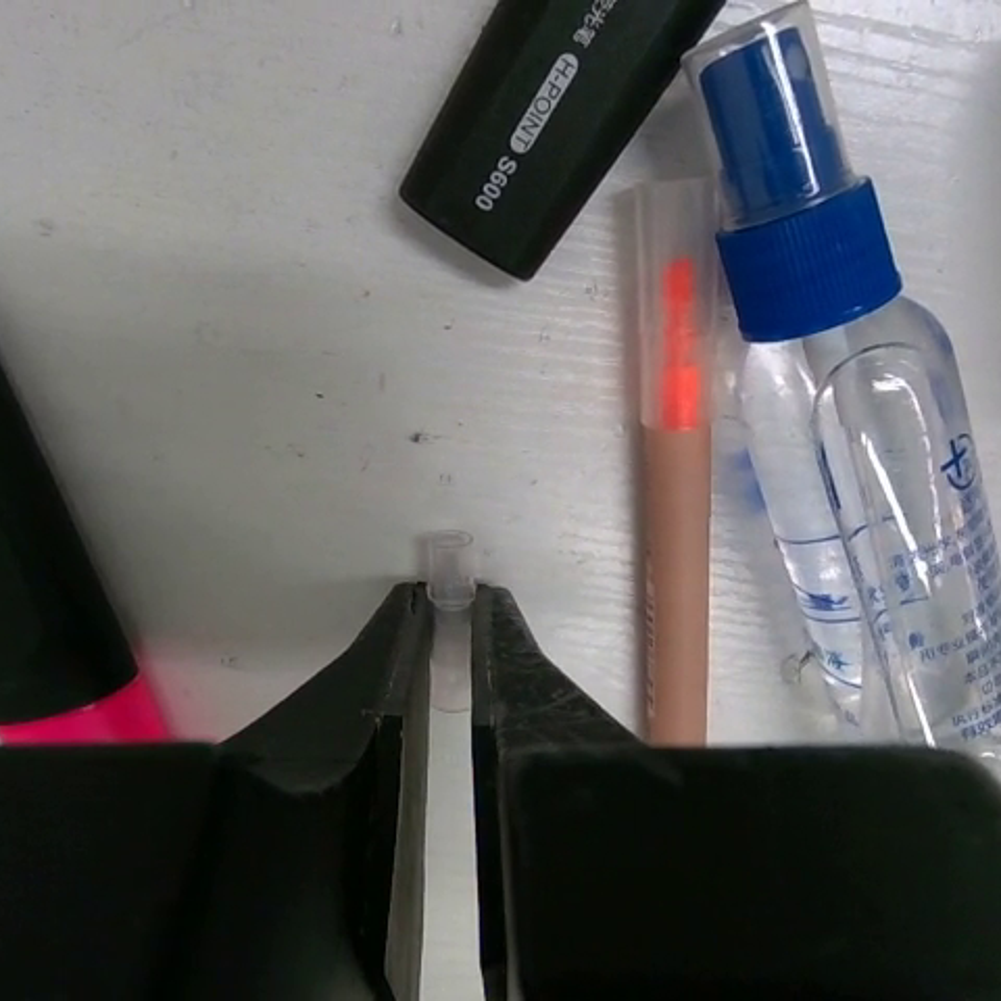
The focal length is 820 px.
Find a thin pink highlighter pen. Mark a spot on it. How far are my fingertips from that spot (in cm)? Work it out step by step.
Where the fingertips would meet: pixel (457, 601), depth ≈ 14.9 cm
Thin pink highlighter pen: pixel (676, 265), depth ≈ 12.3 cm
Forward = object depth − fingertip depth = 12.3 − 14.9 = -2.6 cm
Right of the fingertips ≈ 3.4 cm
Down from the fingertips ≈ -5.4 cm
Distance = √(forward² + right² + down²) = √((-2.6)² + 3.4² + (-5.4)²) = 6.9 cm
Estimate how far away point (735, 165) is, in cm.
11.1
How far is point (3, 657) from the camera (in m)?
0.134
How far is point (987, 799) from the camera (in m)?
0.035
